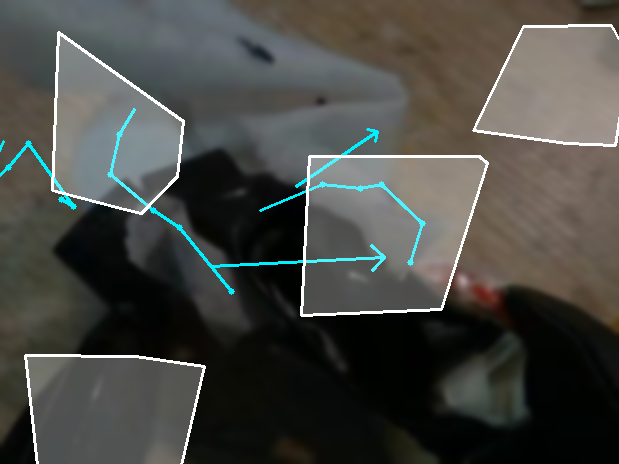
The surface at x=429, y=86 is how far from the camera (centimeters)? 15.8
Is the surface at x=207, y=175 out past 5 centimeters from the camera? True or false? True
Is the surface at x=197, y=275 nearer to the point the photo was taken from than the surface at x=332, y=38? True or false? True
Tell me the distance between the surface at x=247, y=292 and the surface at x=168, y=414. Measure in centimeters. 3.3
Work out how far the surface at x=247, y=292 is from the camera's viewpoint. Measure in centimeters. 8.9
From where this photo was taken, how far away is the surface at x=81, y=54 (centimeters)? 8.7
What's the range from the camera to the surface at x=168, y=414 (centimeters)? 10.4
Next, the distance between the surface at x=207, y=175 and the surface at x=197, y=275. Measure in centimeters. 1.8
